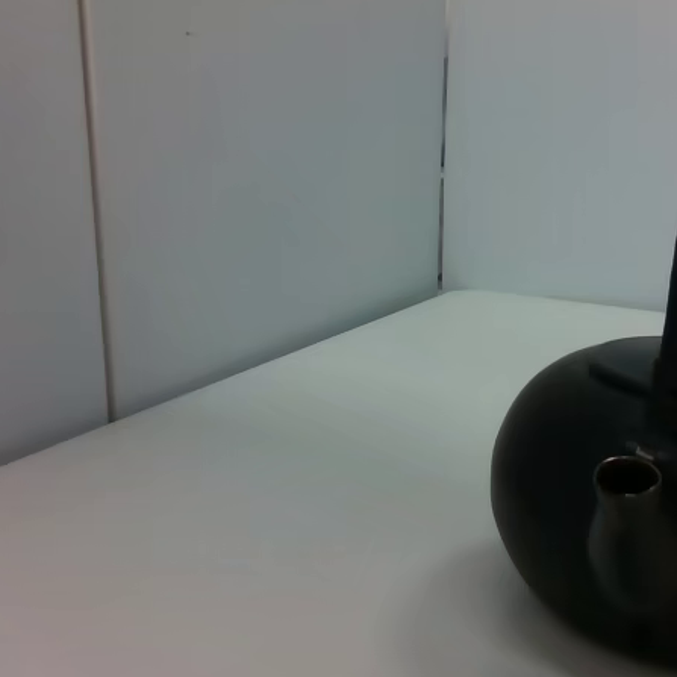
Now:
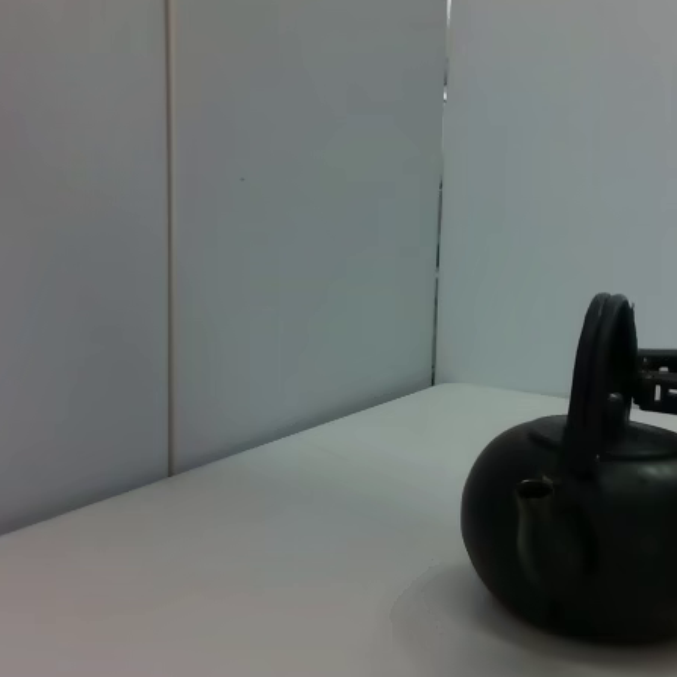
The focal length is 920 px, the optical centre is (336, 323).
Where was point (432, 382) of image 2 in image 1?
[439, 289]
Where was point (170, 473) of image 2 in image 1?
[110, 418]
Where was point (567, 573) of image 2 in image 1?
[663, 587]
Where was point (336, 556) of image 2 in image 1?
[318, 534]
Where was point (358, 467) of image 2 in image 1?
[349, 402]
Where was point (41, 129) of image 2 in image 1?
out of view
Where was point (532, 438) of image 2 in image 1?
[596, 374]
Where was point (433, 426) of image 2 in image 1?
[442, 345]
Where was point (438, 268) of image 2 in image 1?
[443, 155]
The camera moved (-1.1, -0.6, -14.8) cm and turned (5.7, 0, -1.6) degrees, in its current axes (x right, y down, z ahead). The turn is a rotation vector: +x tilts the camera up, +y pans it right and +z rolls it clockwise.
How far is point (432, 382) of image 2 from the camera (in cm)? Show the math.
Match in image 1: (439, 289)
Lens distortion: small
Without the rotation = (439, 289) rotated by (-5.7, 0, 1.6) degrees = (439, 384)
Parallax in x = 439 - 432 = 7 px, too small to triangulate
Estimated depth: about 99.7 cm
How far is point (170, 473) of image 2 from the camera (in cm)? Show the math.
Match in image 1: (110, 418)
Lens distortion: small
Without the rotation = (110, 418) rotated by (-5.7, 0, 1.6) degrees = (103, 505)
Parallax in x = 103 - 170 = -67 px
Pixels from centre = 103 - 336 = -233 px
Depth = (focal length * move right - pixels from centre * move ahead) / parallax = (920 * (-1.1) - (-233) * (-14.8)) / (-67) = (-1012 - 3448.4) / (-67) = -4460.4 / (-67) = 66.6 cm
